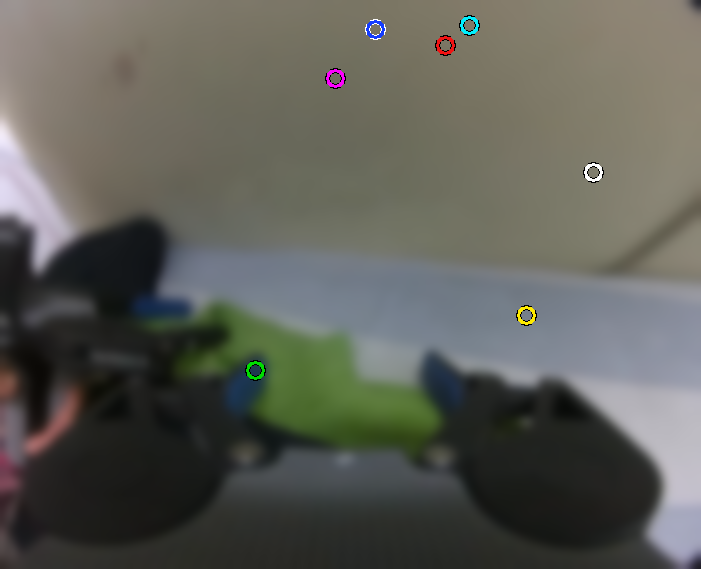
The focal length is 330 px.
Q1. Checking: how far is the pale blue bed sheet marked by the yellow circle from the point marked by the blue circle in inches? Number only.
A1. 6.5

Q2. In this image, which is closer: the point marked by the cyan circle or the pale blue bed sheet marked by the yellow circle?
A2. point marked by the cyan circle

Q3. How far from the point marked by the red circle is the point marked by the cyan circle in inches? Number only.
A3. 0.5

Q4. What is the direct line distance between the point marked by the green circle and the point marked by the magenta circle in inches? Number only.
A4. 4.9

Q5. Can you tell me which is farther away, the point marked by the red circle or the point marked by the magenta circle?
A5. point marked by the magenta circle

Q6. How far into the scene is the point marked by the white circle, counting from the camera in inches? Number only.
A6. 4.1

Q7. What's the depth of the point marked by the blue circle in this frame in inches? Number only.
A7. 3.7

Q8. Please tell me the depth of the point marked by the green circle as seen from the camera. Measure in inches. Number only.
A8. 4.4

